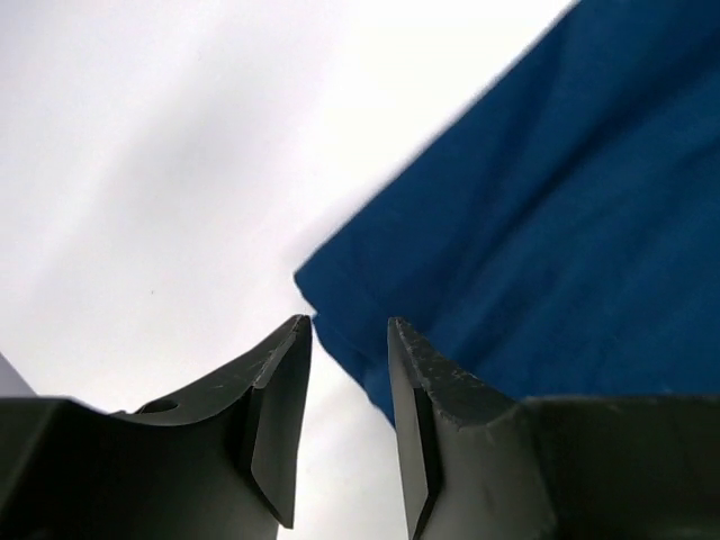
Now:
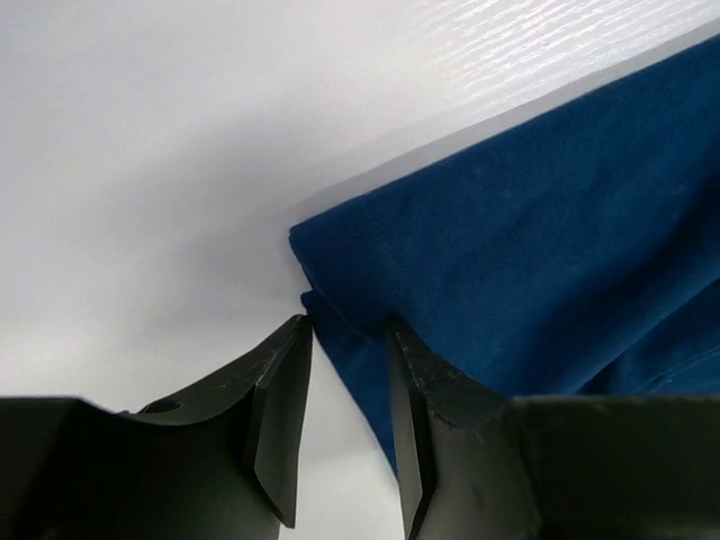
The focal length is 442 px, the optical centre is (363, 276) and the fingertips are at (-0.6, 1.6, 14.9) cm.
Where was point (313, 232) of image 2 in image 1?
[316, 265]
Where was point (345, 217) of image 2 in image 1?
[342, 245]
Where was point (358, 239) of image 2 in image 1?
[356, 265]
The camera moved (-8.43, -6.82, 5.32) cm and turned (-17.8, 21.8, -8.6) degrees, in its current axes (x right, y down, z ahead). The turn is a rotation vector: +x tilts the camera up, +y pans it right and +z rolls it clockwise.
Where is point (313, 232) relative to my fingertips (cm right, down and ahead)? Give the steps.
In image 1: (316, 265)
Lens distortion: small
Corrected for the turn = (316, 265) rotated by (17.8, -21.8, 8.6) degrees = (133, 86)
Disparity in x = 133 - 313 = -180 px
Pixels from centre = 133 - 363 = -230 px
Depth = (focal length * move right - pixels from centre * move ahead) / disparity = (442 * (-8.43) - (-230) * 5.32) / (-180) = (-3726.06 - (-1223.6)) / (-180) = -2502.46 / (-180) = 13.9 cm
Right of the camera = (x - centre x) * depth / focal length = (313 - 363) * 13.9 / 442 = -1.6 cm
Down from the camera = (y - centre y) * depth / focal length = (232 - 276) * 13.9 / 442 = -1.4 cm
Offset = (right, down, depth) - fingertips = (-1.6, -1.4, 13.9) - (-0.6, 1.6, 14.9) = (-1.0, -3.0, -1.0) cm
Is that point where the fingertips would close? no
